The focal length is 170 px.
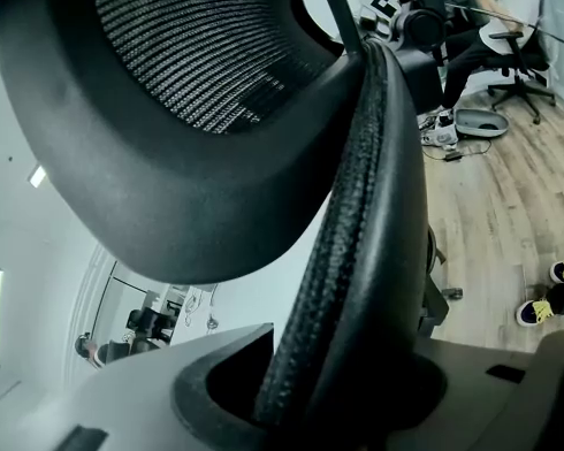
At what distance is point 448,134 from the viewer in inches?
35.39

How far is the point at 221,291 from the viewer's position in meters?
0.764

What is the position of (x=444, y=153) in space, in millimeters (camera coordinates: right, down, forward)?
(1240, -597, 962)

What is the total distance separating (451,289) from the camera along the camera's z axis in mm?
591

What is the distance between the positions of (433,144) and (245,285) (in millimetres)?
1718

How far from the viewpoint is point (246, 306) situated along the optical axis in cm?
55.7

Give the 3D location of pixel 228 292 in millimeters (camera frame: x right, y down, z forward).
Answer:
(-234, 285, 709)

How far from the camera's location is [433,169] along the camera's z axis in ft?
3.299

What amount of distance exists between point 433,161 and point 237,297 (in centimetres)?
161.1

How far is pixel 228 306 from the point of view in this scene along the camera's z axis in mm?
646

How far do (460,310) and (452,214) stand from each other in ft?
1.896

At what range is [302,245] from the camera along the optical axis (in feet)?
1.705

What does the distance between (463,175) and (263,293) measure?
4.683 ft

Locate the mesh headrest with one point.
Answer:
(181,68)

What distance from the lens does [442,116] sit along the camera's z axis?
967 mm
